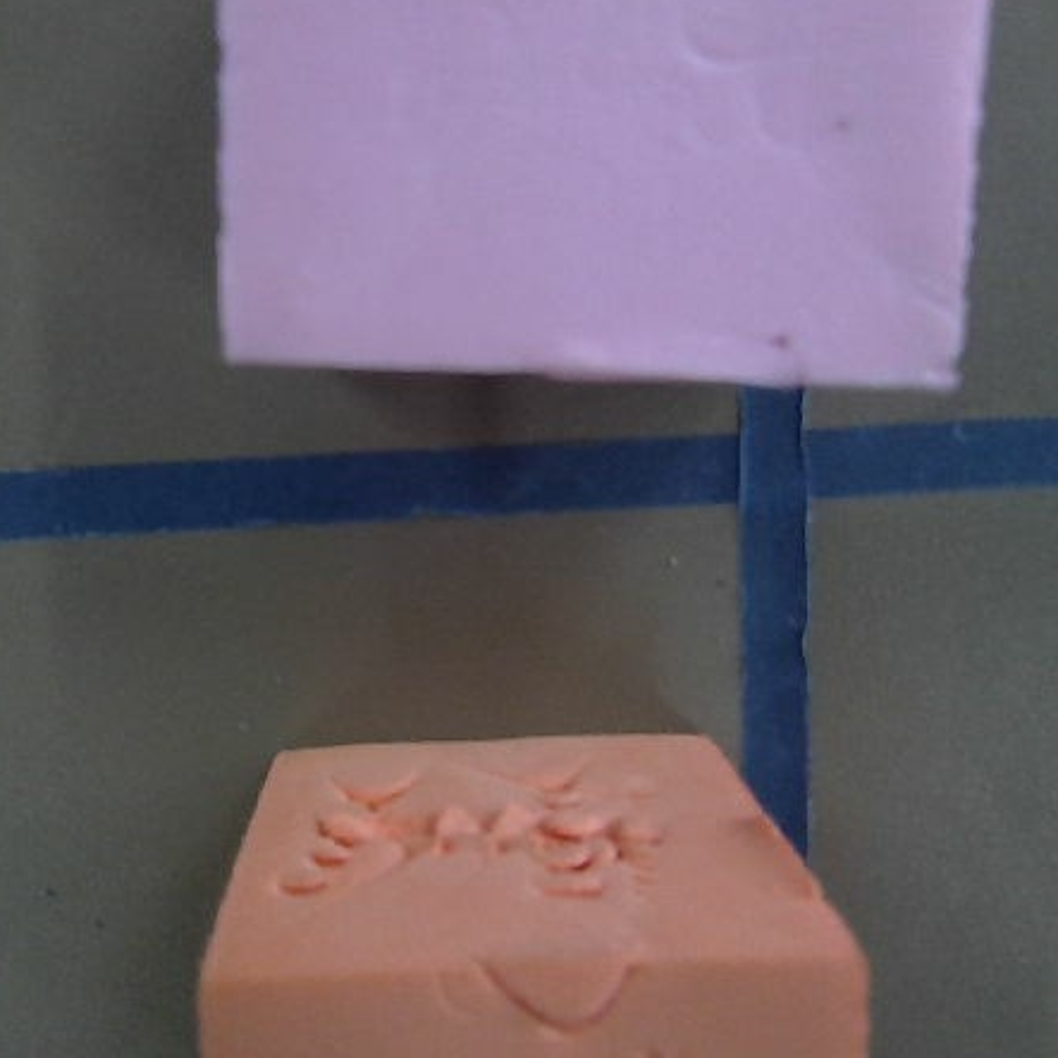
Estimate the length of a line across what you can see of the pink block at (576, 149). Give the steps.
Actual size: about 6.1 cm
Edge pixels: (223, 149), (973, 149)
Size in the image = 973 - 223 = 750 px
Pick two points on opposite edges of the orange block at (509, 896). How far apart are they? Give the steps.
Actual size: about 6.0 cm
Edge pixels: (225, 896), (820, 896)
Size in the image = 820 - 225 = 595 px
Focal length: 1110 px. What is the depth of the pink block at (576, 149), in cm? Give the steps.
Depth = focal length * actual size / size in the image = 1110 * 6.1 / 750 = 9.0 cm
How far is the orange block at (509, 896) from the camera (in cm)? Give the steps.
Depth = focal length * actual size / size in the image = 1110 * 6.0 / 595 = 11.2 cm
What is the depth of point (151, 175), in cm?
14.6
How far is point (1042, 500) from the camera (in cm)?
15.5
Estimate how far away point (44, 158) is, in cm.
14.6
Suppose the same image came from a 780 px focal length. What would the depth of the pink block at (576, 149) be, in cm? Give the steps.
Depth = focal length * actual size / size in the image = 780 * 6.1 / 750 = 6.3 cm
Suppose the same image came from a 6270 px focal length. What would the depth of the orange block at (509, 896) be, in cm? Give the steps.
Depth = focal length * actual size / size in the image = 6270 * 6.0 / 595 = 63.2 cm
